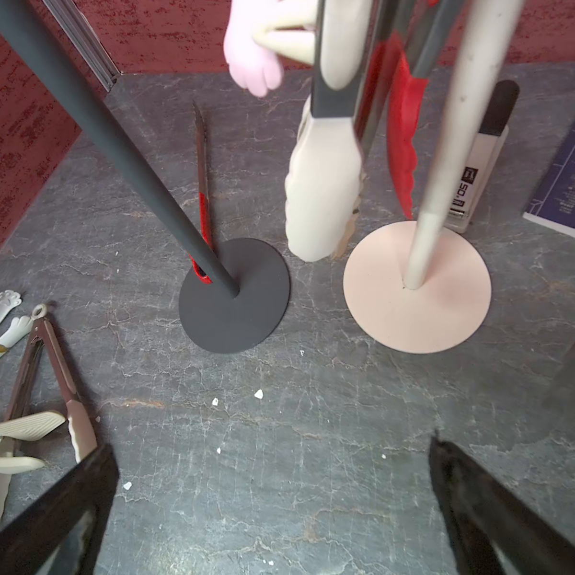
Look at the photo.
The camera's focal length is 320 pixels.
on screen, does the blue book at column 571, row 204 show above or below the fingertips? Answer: In the image, the blue book at column 571, row 204 is above the fingertips.
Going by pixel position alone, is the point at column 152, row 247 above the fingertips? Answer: Yes.
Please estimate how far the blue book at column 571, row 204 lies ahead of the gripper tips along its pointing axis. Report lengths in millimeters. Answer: Roughly 258 millimeters ahead of the tips.
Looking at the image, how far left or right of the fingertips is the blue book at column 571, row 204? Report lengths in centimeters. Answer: 29.6 centimeters right, approximately.
